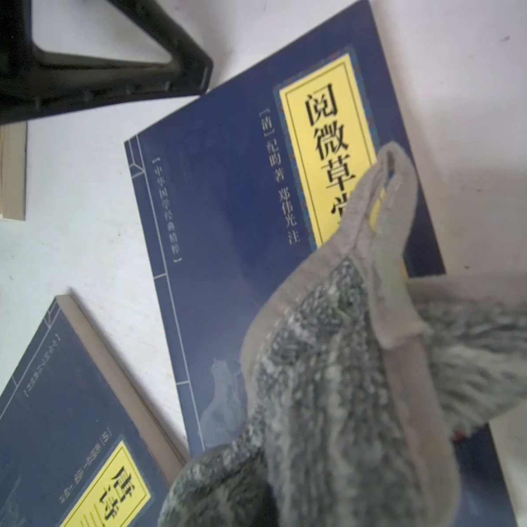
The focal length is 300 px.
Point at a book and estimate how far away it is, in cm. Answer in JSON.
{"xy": [76, 460], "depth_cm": 16.7}
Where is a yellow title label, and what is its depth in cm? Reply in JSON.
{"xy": [322, 99], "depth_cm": 12.3}
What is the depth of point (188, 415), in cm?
15.0
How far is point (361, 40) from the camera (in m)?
0.118
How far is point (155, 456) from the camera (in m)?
0.148
